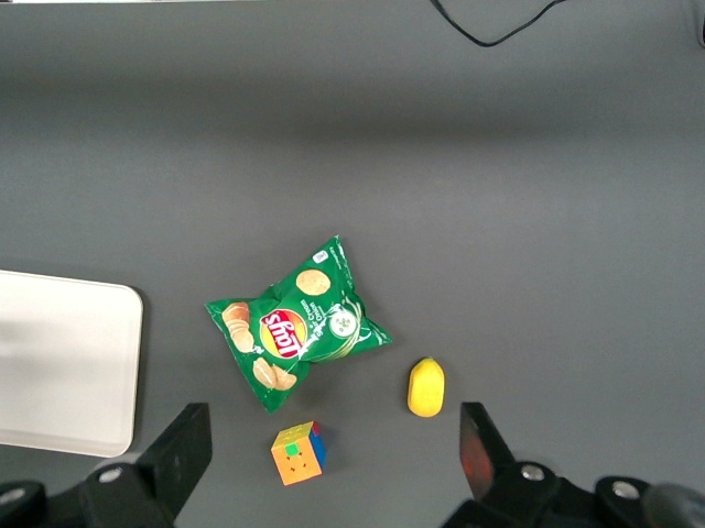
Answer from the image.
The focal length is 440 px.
From this vantage point, how far off is point (422, 75)? [cm]
Answer:
57.5 centimeters or so.
what depth is point (423, 138) at
[cm]
Answer:
Somewhere near 58.3 centimeters.
Is distance camera to point (610, 351) smaller than 90 centimeters?
Answer:
Yes.
Looking at this photo, what's the depth of point (365, 208)? [cm]
Answer:
Estimated at 59.1 centimeters.
Along the viewing direction, how far away is point (151, 175)? [cm]
Answer:
59.0 centimeters.
Estimate depth: point (228, 64). [cm]
Answer:
It's roughly 57.6 centimeters from the lens.
What distance separates point (410, 153) from point (423, 138)? [cm]
Answer:
Roughly 2.7 centimeters in a straight line.
